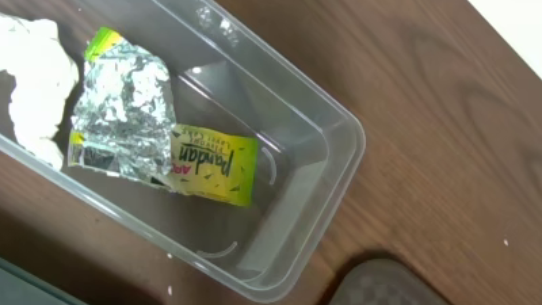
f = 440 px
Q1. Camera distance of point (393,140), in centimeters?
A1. Around 41.6 cm

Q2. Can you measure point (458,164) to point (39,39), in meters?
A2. Around 0.378 m

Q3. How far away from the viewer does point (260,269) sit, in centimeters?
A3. Around 28.5 cm

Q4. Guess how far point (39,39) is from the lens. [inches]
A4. Around 11.7 in

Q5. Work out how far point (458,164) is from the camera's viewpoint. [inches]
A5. Around 17.3 in

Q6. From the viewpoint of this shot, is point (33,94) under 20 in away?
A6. Yep

